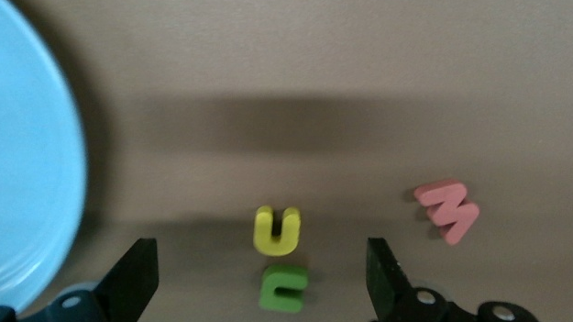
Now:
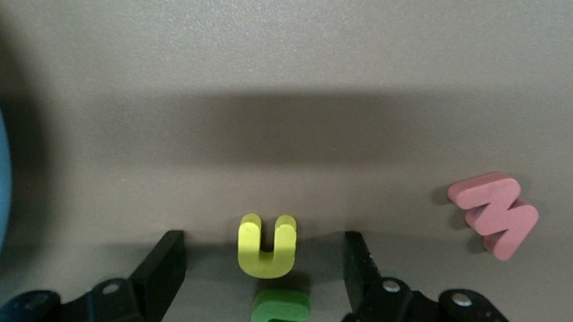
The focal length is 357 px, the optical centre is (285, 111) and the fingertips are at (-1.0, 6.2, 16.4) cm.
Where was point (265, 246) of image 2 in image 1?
[275, 230]
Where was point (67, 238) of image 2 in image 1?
[125, 212]
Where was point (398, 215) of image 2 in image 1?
[376, 208]
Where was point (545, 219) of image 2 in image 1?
[484, 215]
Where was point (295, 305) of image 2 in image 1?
[296, 276]
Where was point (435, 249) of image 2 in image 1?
[403, 236]
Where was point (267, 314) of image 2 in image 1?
[274, 283]
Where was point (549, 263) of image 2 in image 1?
[486, 248]
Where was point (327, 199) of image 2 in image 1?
[324, 194]
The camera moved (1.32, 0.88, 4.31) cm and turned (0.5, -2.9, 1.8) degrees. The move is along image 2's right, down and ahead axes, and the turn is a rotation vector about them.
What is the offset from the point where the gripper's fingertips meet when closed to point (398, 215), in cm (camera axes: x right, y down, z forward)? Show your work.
Same point in image 1: (376, 208)
Lens distortion: small
Without the rotation = (376, 208) rotated by (-0.5, 2.9, -1.8) degrees = (399, 210)
Disparity in y = 210 - 215 = -5 px, too small to triangulate
Estimated depth ≈ 14.5 cm
Right of the camera = (x - centre x) × depth / focal length = (398 - 285) × 14.5 / 357 = 4.6 cm
Down from the camera = (y - centre y) × depth / focal length = (215 - 111) × 14.5 / 357 = 4.2 cm
Offset = (right, down, depth) - fingertips = (4.6, 4.2, 14.5) - (-1.0, 6.2, 16.4) = (5.6, -2.0, -1.9) cm
Between the fingers? no
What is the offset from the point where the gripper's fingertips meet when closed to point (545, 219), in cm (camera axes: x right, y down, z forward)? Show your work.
Same point in image 1: (484, 215)
Lens distortion: small
Without the rotation = (484, 215) rotated by (-0.5, 2.9, -1.8) degrees = (512, 215)
Disparity in x = 512 - 545 = -33 px
Pixels from centre = 512 - 285 = 227 px
Depth = (focal length × move right - pixels from centre × move ahead) / disparity = (357 × 1.32 - 227 × 4.31) / (-33) = (471.24 - 978.37) / (-33) = -507.13 / (-33) = 15.4 cm
Right of the camera ≈ 11.4 cm
Down from the camera ≈ 4.7 cm
Offset = (right, down, depth) - fingertips = (11.4, 4.7, 15.4) - (-1.0, 6.2, 16.4) = (12.4, -1.5, -1.0) cm
Between the fingers? no
